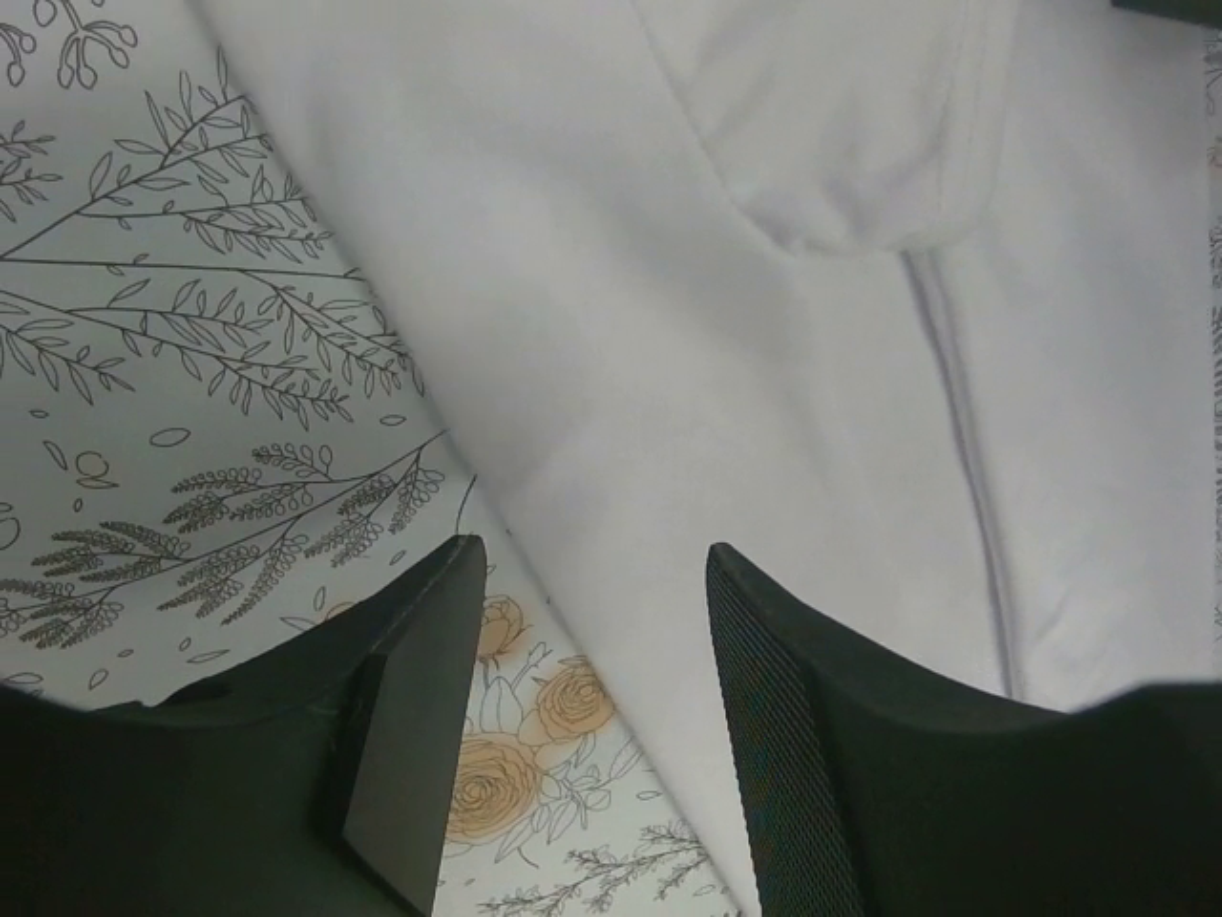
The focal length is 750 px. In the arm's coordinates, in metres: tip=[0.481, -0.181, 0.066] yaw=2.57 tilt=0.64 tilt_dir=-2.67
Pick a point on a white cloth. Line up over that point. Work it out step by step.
White cloth: pixel (554, 180)
Where the gripper would land: (525, 476)
Gap right in the image ≈ 0.008 m
Gap up in the image ≈ 0.071 m
Image right, in the arm's axes = (cos(yaw), sin(yaw)) = (cos(2.57), sin(2.57)) = (-0.841, 0.541)
Image up, in the arm's axes = (-sin(yaw), cos(yaw)) = (-0.541, -0.841)
Move = gap right × image right + gap up × image up = 0.008 × (-0.841, 0.541) + 0.071 × (-0.541, -0.841) = (-0.045, -0.055) m
Goal = tip + move = (0.481, -0.181) + (-0.045, -0.055) = (0.436, -0.236) m
Length of the move = √((-0.045)² + (-0.055)²) = 0.071 m
Lined up before moving (within 0.02 m)? 0.071 ≥ 0.02, so no
